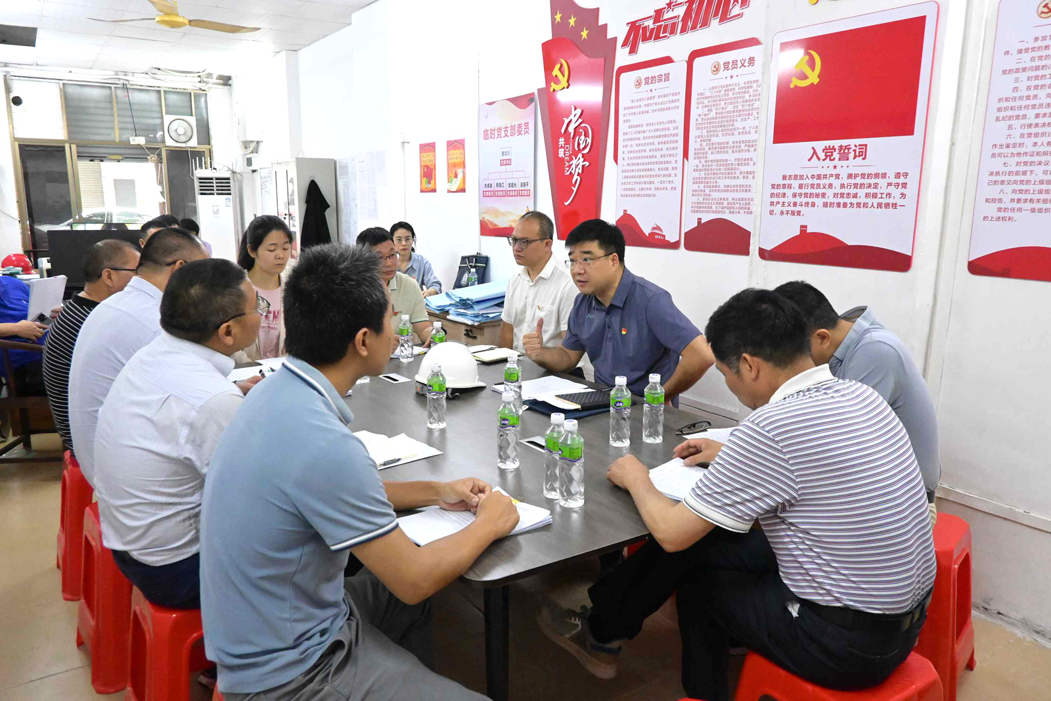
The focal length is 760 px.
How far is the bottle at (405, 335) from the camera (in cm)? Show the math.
Endpoints: (405, 313), (405, 362)
True size ≈ 20.1 cm
Size in the image = 362 - 313 = 49 px
Distance = focal length * true size / size in the image = 760 * 20.1 / 49 = 311.8 cm
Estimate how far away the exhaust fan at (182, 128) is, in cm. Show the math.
Endpoints: (164, 131), (196, 131)
True size ≈ 43.3 cm
Size in the image = 196 - 164 = 32 px
Distance = focal length * true size / size in the image = 760 * 43.3 / 32 = 1028.4 cm
